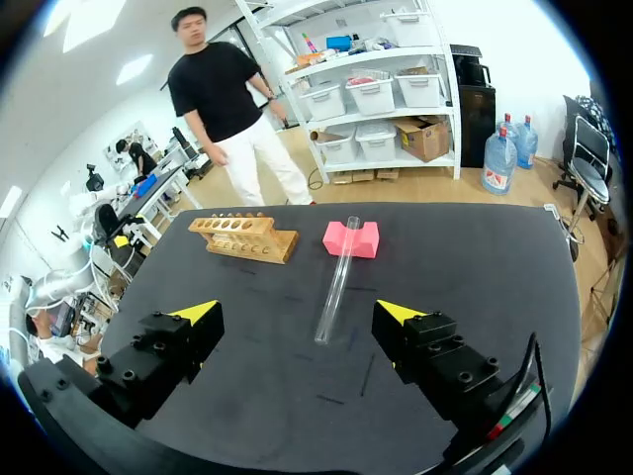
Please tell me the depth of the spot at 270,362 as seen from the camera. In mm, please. 255 mm
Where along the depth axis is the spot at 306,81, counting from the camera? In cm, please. 155.7 cm
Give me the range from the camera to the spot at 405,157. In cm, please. 139.2 cm
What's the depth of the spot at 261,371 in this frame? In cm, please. 24.8 cm
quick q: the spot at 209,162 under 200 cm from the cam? No
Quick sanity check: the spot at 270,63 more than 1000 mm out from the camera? Yes
